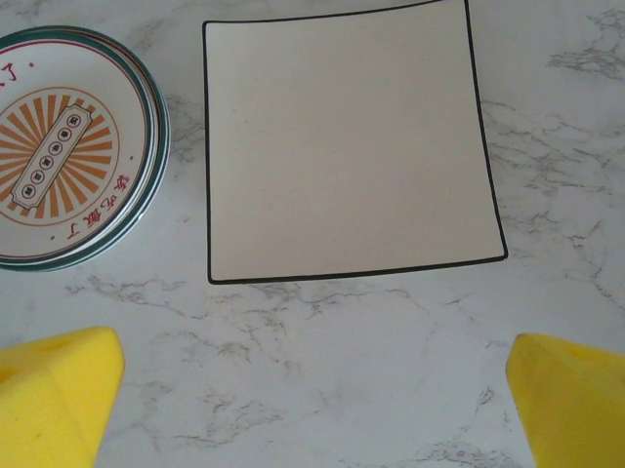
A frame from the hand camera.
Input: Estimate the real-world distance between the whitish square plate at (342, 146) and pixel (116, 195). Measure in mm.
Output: ~176 mm
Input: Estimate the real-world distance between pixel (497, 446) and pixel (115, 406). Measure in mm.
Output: ~283 mm
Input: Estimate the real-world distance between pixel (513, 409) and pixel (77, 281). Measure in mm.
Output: ~347 mm
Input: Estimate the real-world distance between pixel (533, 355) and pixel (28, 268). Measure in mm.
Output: ~321 mm
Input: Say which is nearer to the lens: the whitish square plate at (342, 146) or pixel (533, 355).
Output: pixel (533, 355)
